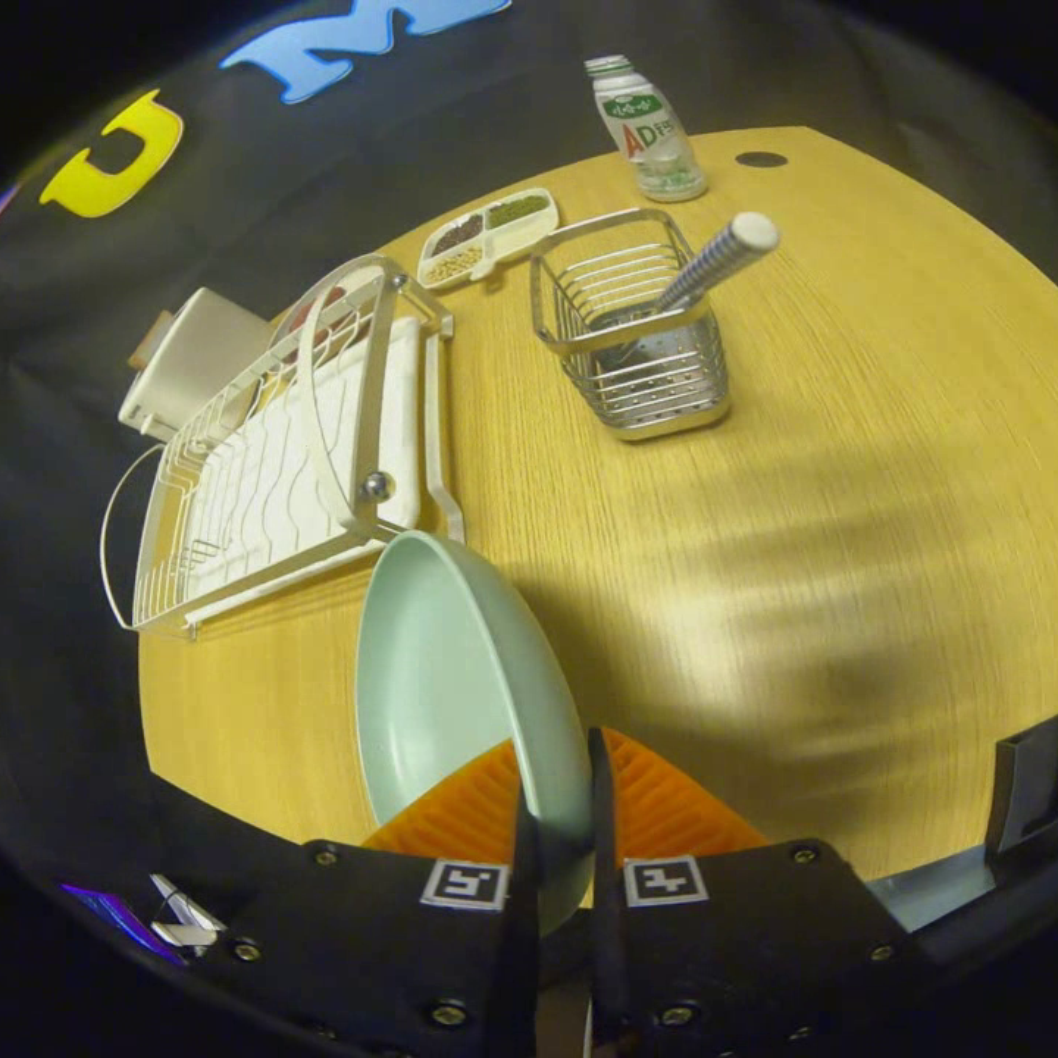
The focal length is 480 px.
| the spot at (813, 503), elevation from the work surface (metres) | 0.00 |
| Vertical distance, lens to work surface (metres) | 0.23 |
